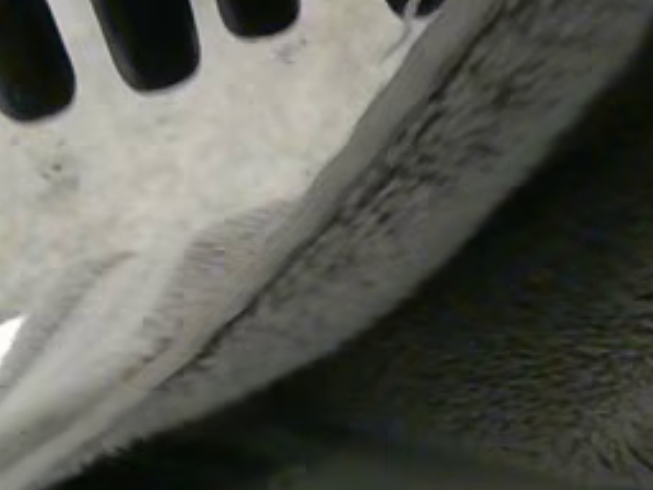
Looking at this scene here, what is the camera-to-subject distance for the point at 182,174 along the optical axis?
704mm

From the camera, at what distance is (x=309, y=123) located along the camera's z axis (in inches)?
30.50

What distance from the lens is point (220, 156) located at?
2.374ft

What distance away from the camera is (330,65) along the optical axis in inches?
31.04

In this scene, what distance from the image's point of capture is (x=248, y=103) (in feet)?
2.43

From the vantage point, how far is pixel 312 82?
2.550 feet
